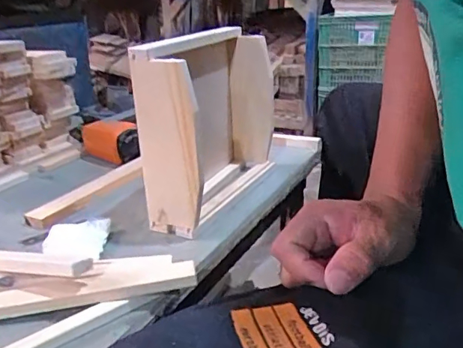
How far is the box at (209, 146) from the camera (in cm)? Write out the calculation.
Edge pixels: (191, 33), (191, 238)
Physical span: about 25.6 cm
Span in pixels = 238 - 33 = 205 px
Focal length: about 470 px
Depth = focal length * physical span / span in pixels = 470 * 25.6 / 205 = 58.7 cm
